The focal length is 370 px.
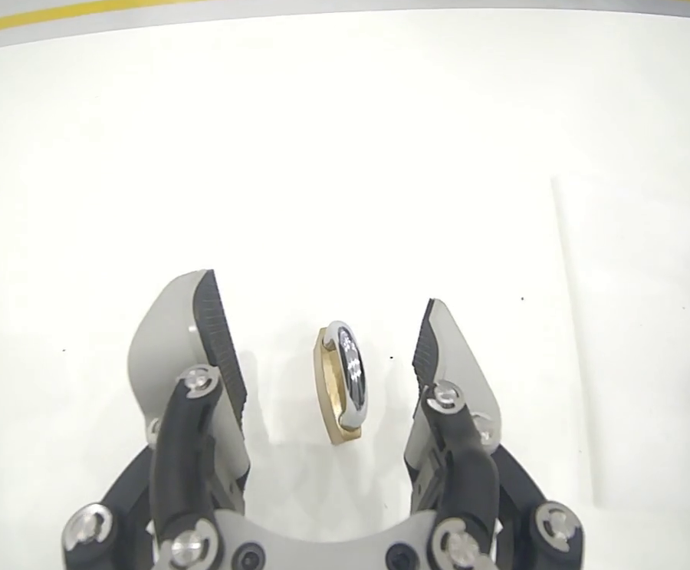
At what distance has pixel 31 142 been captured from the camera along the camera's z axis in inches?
8.40

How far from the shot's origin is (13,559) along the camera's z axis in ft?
0.41

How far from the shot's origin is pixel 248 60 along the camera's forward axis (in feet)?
0.87

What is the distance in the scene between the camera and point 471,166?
0.25 m

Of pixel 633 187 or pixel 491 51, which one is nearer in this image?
pixel 633 187

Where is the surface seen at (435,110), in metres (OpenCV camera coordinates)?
(0.064, -0.123, 0.265)

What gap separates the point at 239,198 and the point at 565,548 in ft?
0.68

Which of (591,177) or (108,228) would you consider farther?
(591,177)

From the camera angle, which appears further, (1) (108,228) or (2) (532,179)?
(2) (532,179)

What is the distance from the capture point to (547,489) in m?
0.17

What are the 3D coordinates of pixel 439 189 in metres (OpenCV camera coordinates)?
(0.059, -0.059, 0.234)

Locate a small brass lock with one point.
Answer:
(340, 394)

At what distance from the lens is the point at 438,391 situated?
9.2cm

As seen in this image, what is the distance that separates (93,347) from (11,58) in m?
0.23

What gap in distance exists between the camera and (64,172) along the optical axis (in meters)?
0.21

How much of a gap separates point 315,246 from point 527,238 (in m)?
0.13

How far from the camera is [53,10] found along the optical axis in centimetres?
134.7

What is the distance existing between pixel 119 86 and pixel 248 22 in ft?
0.37
